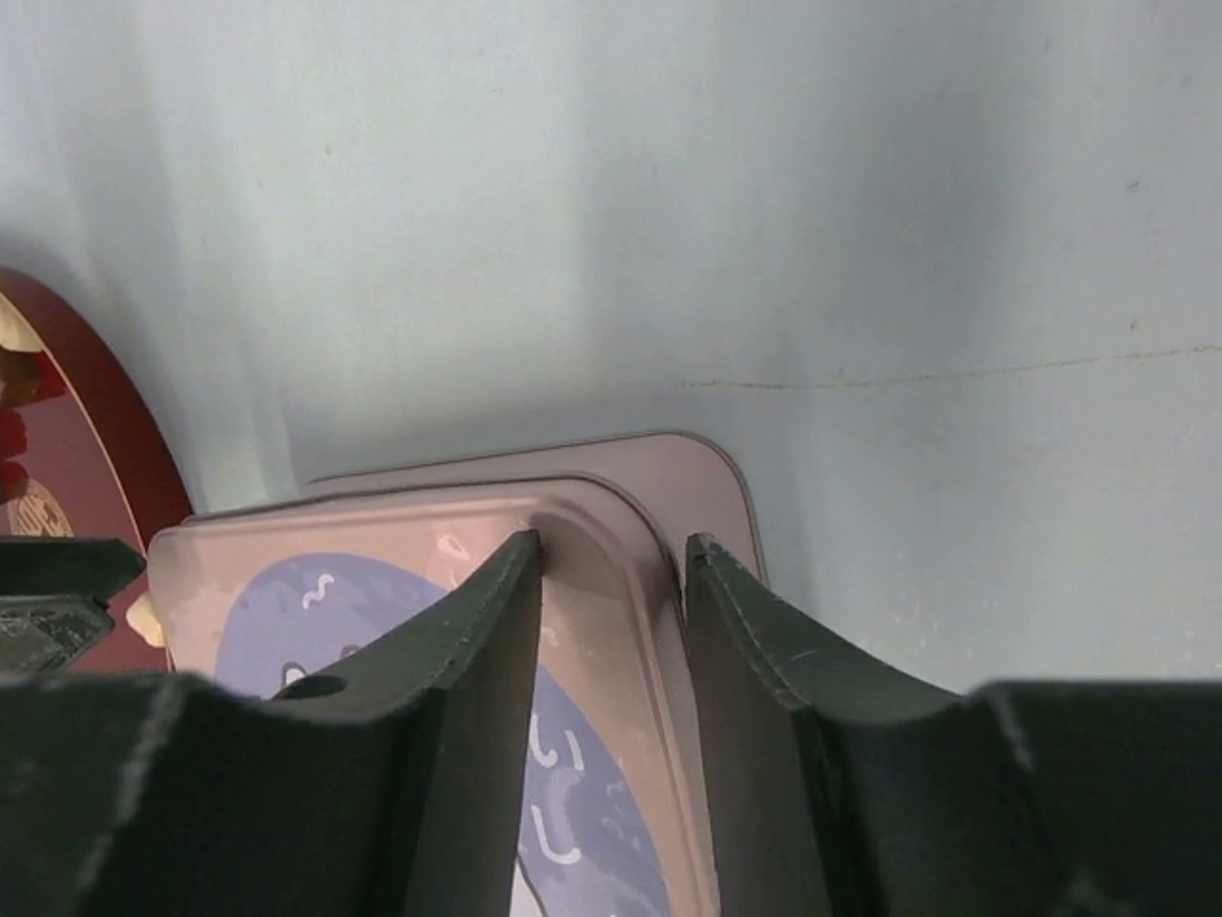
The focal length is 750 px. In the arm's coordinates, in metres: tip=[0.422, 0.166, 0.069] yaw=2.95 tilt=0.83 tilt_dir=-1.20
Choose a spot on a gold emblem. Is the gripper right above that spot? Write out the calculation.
Gold emblem: pixel (35, 514)
Where the gripper would land: (613, 548)
Offset right in the picture ≈ -0.385 m
Offset up in the picture ≈ -0.058 m, ignoring height (the point only appears above the landing spot because of the viewpoint)
Picture right, in the arm's axes = (cos(yaw), sin(yaw)) = (cos(2.95), sin(2.95)) = (-0.982, 0.190)
Picture up, in the arm's axes = (-sin(yaw), cos(yaw)) = (-0.190, -0.982)
Move = offset right × picture right + offset up × picture up = -0.385 × (-0.982, 0.190) + (-0.058) × (-0.190, -0.982) = (0.389, -0.016) m
Target = tip + move = (0.422, 0.166) + (0.389, -0.016) = (0.811, 0.150) m
Distance to move = √(0.389² + (-0.016)²) = 0.389 m
Lined up (within 0.02 m)? 0.389 ≥ 0.02, so no
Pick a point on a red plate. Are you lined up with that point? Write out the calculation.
Red plate: pixel (86, 467)
Where the gripper would land: (613, 548)
Offset right in the picture ≈ -0.321 m
Offset up in the picture ≈ -0.026 m, ignoring height (the point only appears above the landing spot because of the viewpoint)
Picture right, in the arm's axes = (cos(yaw), sin(yaw)) = (cos(2.95), sin(2.95)) = (-0.982, 0.190)
Picture up, in the arm's axes = (-sin(yaw), cos(yaw)) = (-0.190, -0.982)
Move = offset right × picture right + offset up × picture up = -0.321 × (-0.982, 0.190) + (-0.026) × (-0.190, -0.982) = (0.320, -0.035) m
Target = tip + move = (0.422, 0.166) + (0.320, -0.035) = (0.742, 0.131) m
Distance to move = √(0.320² + (-0.035)²) = 0.322 m
Lined up (within 0.02 m)? 0.322 ≥ 0.02, so no
